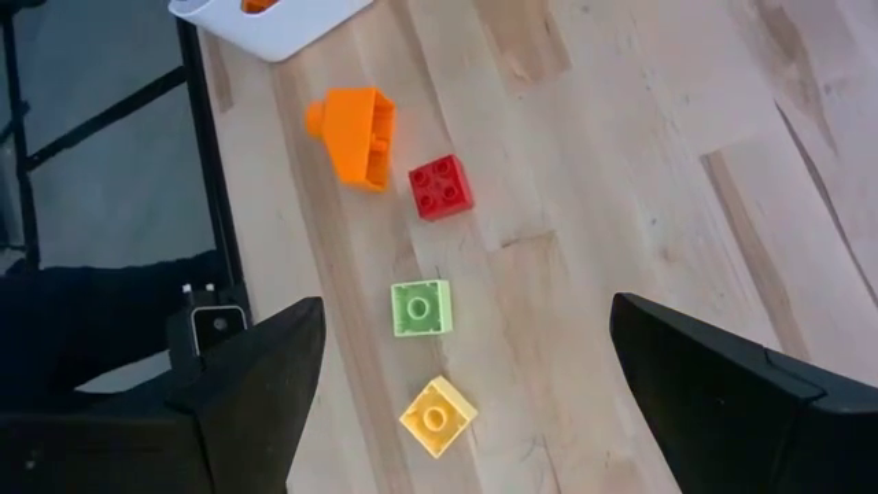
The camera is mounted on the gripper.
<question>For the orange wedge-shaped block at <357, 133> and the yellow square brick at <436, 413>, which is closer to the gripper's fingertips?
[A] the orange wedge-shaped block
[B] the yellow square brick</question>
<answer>B</answer>
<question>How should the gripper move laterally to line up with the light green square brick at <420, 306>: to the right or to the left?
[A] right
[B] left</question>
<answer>B</answer>
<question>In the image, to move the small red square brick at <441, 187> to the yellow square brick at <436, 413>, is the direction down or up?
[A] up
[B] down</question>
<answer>B</answer>
